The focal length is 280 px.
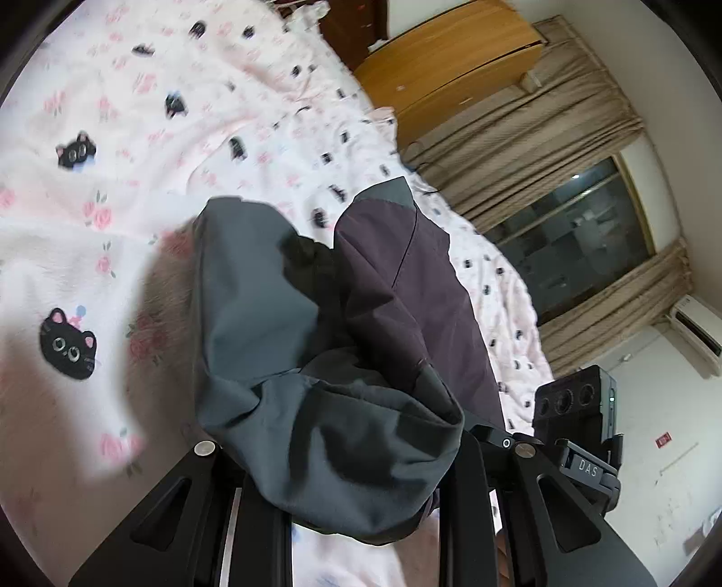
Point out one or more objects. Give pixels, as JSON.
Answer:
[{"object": "dark window", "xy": [578, 235]}, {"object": "wooden cabinet", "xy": [442, 67]}]

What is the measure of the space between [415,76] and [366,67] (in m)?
0.266

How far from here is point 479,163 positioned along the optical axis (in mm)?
1646

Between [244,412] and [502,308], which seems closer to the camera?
[244,412]

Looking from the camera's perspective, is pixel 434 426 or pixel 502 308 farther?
pixel 502 308

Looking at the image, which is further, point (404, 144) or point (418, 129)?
point (404, 144)

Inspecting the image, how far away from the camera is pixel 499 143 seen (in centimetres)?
153.6

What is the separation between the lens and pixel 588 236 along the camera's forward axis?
1617 millimetres

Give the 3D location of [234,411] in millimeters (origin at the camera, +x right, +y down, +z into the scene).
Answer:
(-33, 27, 63)

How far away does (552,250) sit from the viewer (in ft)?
5.804

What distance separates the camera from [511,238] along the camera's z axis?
72.82 inches

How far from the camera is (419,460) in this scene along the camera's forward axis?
0.201 ft

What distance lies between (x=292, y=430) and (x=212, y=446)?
0.028 m

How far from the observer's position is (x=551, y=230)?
1714 millimetres

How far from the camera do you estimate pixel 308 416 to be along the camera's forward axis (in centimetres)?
6.8

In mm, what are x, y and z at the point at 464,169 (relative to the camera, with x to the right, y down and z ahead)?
(718, -964, 1704)

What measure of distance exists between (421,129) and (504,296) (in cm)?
139.4

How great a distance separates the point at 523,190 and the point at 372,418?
6.828 feet
